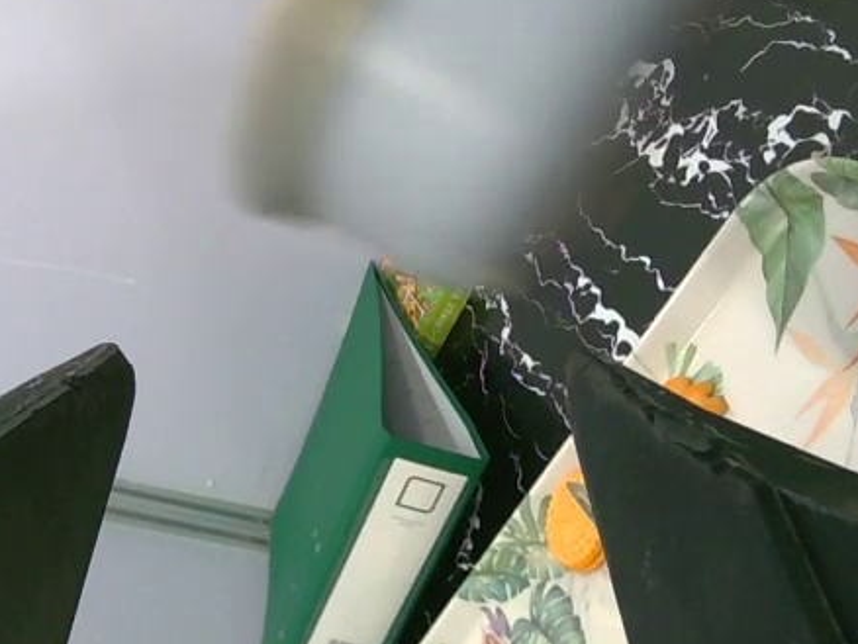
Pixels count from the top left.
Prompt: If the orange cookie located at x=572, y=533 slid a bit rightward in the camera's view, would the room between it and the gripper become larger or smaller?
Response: Larger

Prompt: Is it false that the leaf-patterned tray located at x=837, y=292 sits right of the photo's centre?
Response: No

